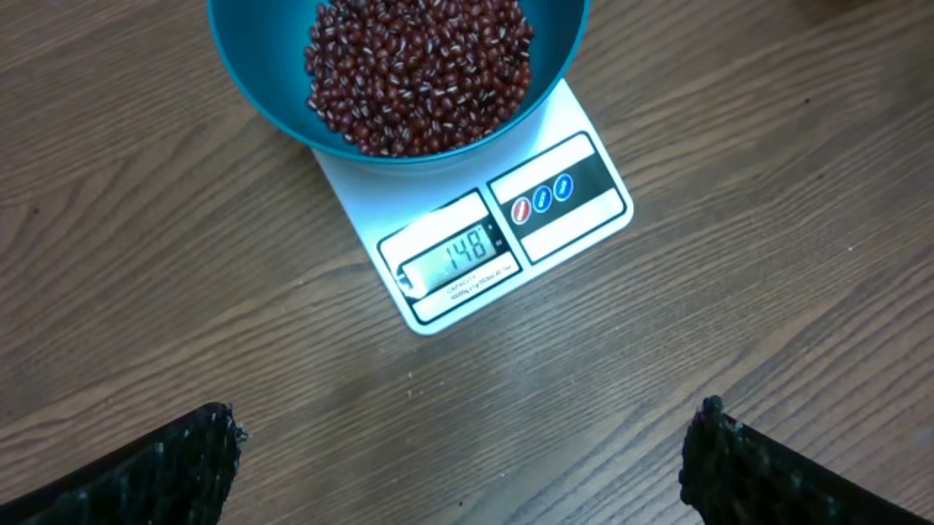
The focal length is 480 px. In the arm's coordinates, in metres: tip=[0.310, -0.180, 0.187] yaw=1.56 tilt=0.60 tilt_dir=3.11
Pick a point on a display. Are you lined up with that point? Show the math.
Display: pixel (464, 250)
Where the gripper would land if it went straight down: (462, 364)
Gap right in the image ≈ 0.001 m
Gap up in the image ≈ 0.066 m
Image right, in the arm's axes = (cos(yaw), sin(yaw)) = (cos(1.56), sin(1.56)) = (0.011, 1.000)
Image up, in the arm's axes = (-sin(yaw), cos(yaw)) = (-1.000, 0.011)
Move = gap right × image right + gap up × image up = 0.001 × (0.011, 1.000) + 0.066 × (-1.000, 0.011) = (-0.066, 0.002) m
Goal = tip + move = (0.310, -0.180) + (-0.066, 0.002) = (0.244, -0.178) m
Length of the move = √((-0.066)² + 0.002²) = 0.066 m
Lined up (within 0.02 m)? 0.066 ≥ 0.02, so no
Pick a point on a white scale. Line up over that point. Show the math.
White scale: pixel (475, 219)
Where the gripper would land if it went straight down: (462, 364)
Gap right in the image ≈ 0.007 m
Gap up in the image ≈ 0.084 m
Image right, in the arm's axes = (cos(yaw), sin(yaw)) = (cos(1.56), sin(1.56)) = (0.011, 1.000)
Image up, in the arm's axes = (-sin(yaw), cos(yaw)) = (-1.000, 0.011)
Move = gap right × image right + gap up × image up = 0.007 × (0.011, 1.000) + 0.084 × (-1.000, 0.011) = (-0.084, 0.008) m
Goal = tip + move = (0.310, -0.180) + (-0.084, 0.008) = (0.226, -0.172) m
Length of the move = √((-0.084)² + 0.008²) = 0.084 m
Lined up to begin with (within 0.02 m)? 0.084 ≥ 0.02, so no
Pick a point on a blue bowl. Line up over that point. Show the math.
Blue bowl: pixel (257, 26)
Where the gripper would land if it went straight down: (462, 364)
Gap right in the image ≈ -0.101 m
Gap up in the image ≈ 0.165 m
Image right, in the arm's axes = (cos(yaw), sin(yaw)) = (cos(1.56), sin(1.56)) = (0.011, 1.000)
Image up, in the arm's axes = (-sin(yaw), cos(yaw)) = (-1.000, 0.011)
Move = gap right × image right + gap up × image up = -0.101 × (0.011, 1.000) + 0.165 × (-1.000, 0.011) = (-0.166, -0.099) m
Goal = tip + move = (0.310, -0.180) + (-0.166, -0.099) = (0.144, -0.279) m
Length of the move = √((-0.166)² + (-0.099)²) = 0.193 m
Lined up to begin with (within 0.02 m)? 0.193 ≥ 0.02, so no
